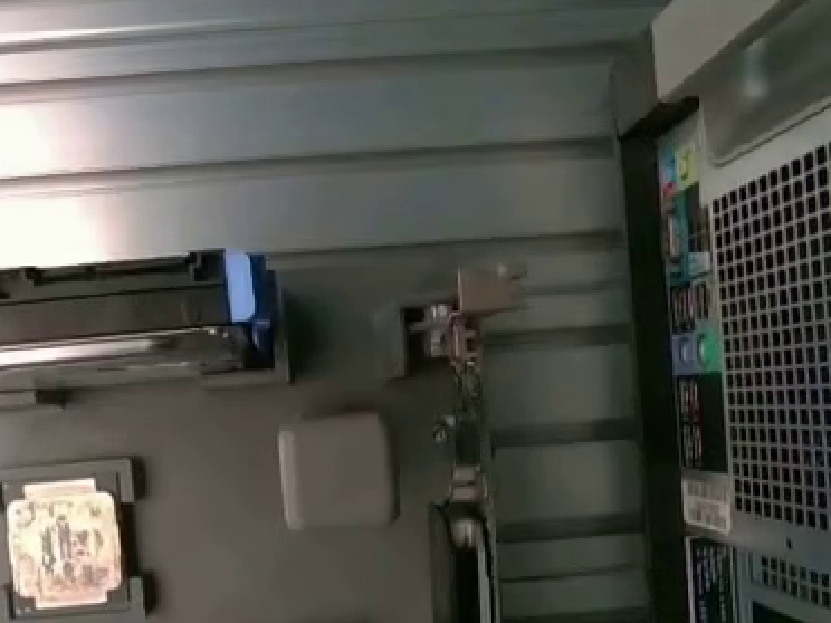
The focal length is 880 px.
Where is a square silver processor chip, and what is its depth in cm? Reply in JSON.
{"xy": [65, 539], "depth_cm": 34.6}
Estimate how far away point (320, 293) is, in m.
0.36
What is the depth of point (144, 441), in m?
0.36
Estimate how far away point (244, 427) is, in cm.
36.0
